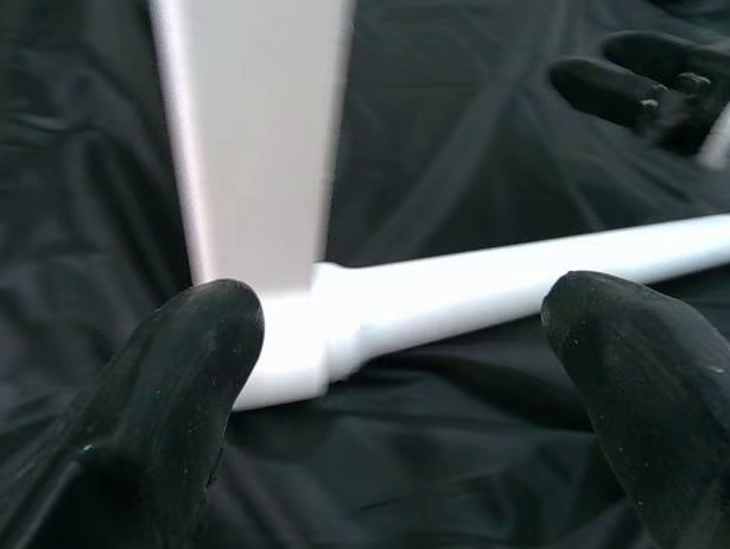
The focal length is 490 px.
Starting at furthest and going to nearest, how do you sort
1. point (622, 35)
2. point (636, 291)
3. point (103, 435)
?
point (622, 35) → point (636, 291) → point (103, 435)

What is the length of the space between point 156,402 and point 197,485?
0.02m

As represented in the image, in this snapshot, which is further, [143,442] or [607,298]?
[607,298]

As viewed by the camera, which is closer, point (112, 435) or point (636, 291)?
point (112, 435)

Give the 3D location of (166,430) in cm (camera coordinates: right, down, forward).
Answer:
(-2.5, 2.0, 6.1)

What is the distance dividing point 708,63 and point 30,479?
32.2 cm

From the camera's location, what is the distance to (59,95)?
294mm

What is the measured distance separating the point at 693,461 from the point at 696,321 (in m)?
0.02

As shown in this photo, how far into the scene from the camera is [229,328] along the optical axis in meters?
0.08

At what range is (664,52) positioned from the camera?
0.27 m

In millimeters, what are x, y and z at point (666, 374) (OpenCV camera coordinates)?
(41, 14, 66)

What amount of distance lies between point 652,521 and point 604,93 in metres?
0.29

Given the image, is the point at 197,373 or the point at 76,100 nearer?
the point at 197,373

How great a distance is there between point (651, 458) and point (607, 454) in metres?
0.01

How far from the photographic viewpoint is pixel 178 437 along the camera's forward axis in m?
0.06

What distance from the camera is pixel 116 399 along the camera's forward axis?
61 mm

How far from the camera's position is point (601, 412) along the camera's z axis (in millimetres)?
81

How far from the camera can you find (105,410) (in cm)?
6.0

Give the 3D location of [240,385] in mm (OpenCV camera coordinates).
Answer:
(-23, 20, 89)

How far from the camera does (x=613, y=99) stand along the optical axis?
0.29 meters

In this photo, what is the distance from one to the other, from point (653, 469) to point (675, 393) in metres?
0.01

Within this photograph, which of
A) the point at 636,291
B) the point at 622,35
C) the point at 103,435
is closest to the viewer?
the point at 103,435

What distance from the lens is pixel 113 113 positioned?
0.929ft
